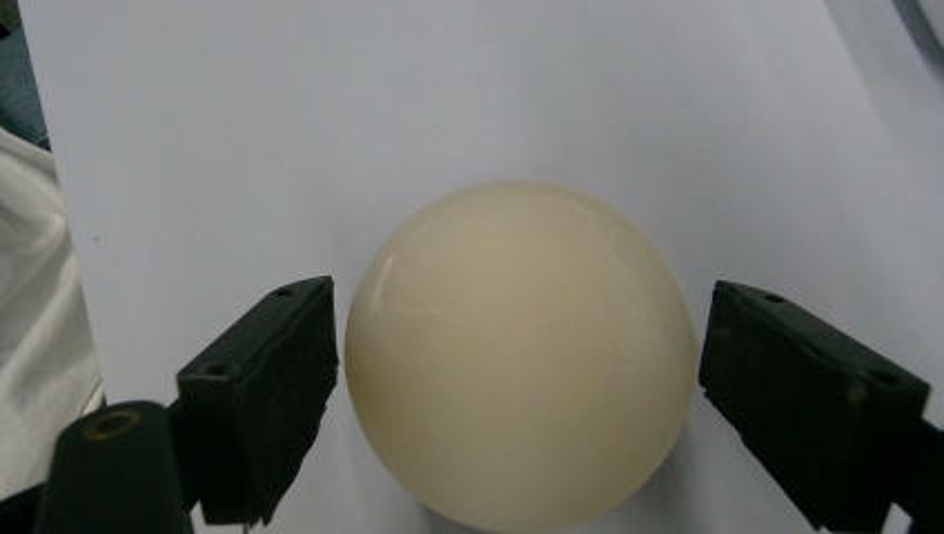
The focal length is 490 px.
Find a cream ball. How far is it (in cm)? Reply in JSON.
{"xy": [519, 354], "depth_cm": 7.3}
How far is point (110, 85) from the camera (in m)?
0.14
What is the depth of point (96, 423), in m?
0.06
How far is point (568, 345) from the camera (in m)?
0.07
